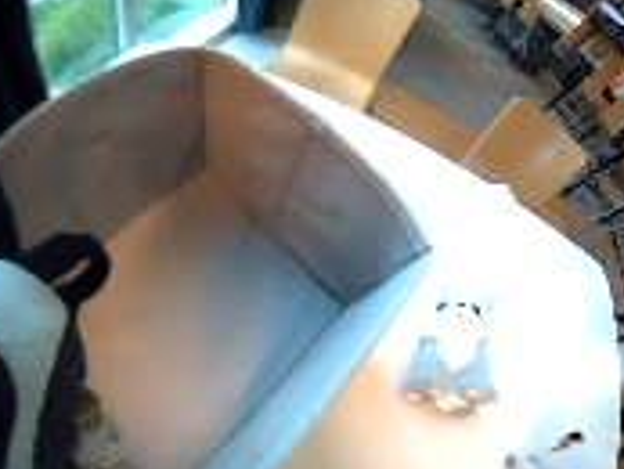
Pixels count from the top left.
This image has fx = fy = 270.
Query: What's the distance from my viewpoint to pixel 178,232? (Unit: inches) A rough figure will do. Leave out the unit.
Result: 12
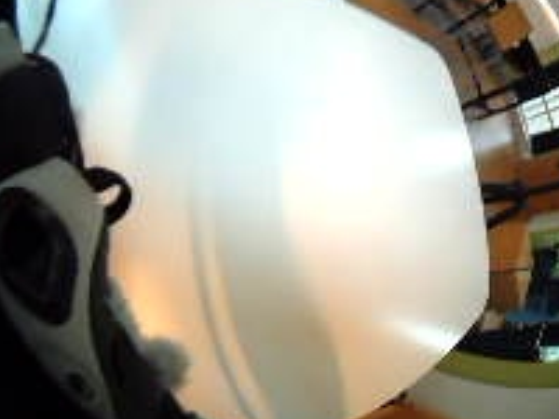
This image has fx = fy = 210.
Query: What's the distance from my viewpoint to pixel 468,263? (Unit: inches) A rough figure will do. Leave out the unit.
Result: 13
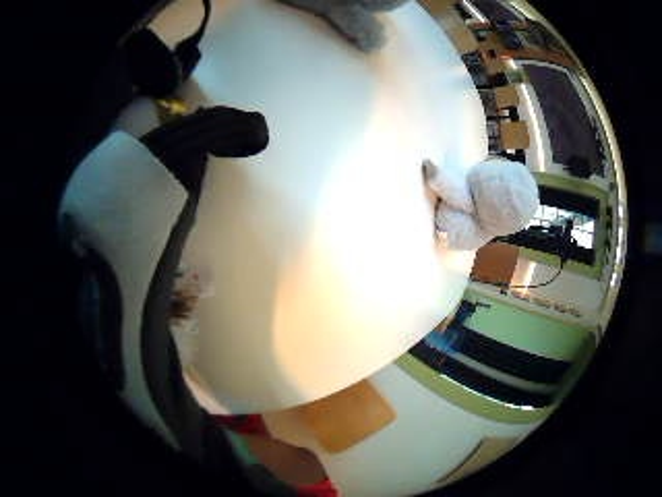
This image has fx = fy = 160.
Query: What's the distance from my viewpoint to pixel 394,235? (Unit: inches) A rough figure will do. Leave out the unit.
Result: 5
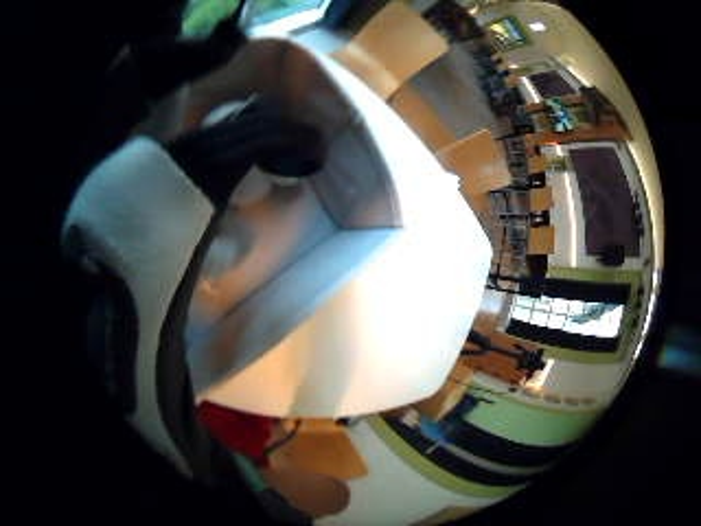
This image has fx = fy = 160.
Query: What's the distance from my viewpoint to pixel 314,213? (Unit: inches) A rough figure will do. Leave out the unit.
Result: 11
